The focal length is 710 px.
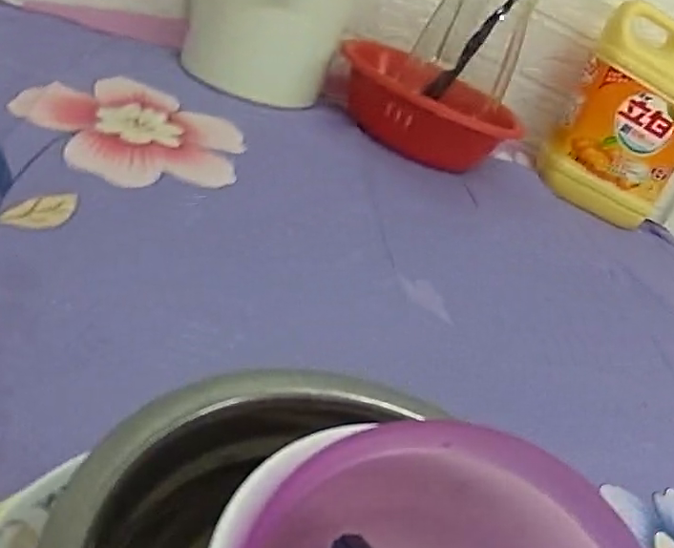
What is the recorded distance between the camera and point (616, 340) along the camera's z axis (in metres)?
0.504

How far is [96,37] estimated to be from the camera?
1.959 feet

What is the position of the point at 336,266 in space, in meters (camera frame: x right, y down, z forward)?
(0.000, -0.004, 0.412)

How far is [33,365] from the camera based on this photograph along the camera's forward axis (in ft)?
0.839

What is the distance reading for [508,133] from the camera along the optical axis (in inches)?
24.00

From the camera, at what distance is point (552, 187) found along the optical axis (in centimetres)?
74.8

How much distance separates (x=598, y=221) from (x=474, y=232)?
266 mm

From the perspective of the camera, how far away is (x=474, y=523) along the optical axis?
15.9 cm

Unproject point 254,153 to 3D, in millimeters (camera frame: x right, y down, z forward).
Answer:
(-57, -86, 500)

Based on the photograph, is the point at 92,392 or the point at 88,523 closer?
the point at 88,523

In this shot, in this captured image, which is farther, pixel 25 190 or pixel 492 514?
pixel 25 190

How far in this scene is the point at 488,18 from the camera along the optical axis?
59.8 cm

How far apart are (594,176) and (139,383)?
1.957 ft

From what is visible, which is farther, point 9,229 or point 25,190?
point 25,190

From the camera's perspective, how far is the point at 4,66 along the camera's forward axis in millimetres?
474

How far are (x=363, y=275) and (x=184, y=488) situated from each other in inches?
10.63

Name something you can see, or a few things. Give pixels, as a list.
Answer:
- steel bowl (147, 509)

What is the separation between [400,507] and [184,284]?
0.687ft
